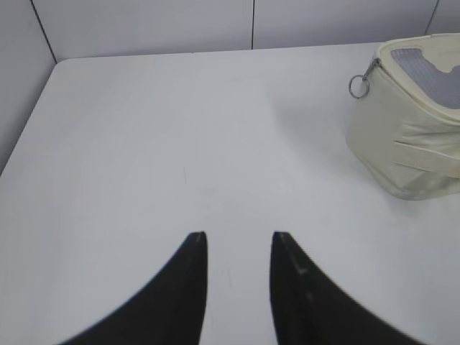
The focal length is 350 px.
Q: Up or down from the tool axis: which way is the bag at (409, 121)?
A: down
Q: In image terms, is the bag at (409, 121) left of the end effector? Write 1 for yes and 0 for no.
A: 0
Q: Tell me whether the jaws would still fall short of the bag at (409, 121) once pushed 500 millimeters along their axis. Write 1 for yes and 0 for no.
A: 0
